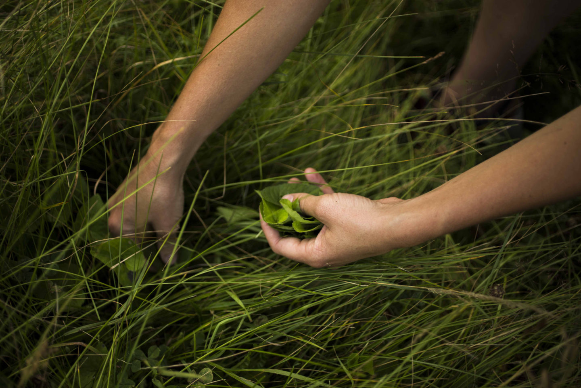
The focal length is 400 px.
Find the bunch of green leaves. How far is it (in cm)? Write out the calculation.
Location: (289, 210)
Endpoints: (264, 188), (316, 234)
Size in pixels = √((316 - 264)² + (234 - 188)²) = 69 px
Actual size ≈ 7.5 cm
Distance = focal length × actual size / size in pixels = 400 × 7.5 / 69 = 43.5 cm
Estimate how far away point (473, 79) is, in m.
0.611
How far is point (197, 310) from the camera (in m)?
0.420
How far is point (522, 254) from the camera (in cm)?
48.0
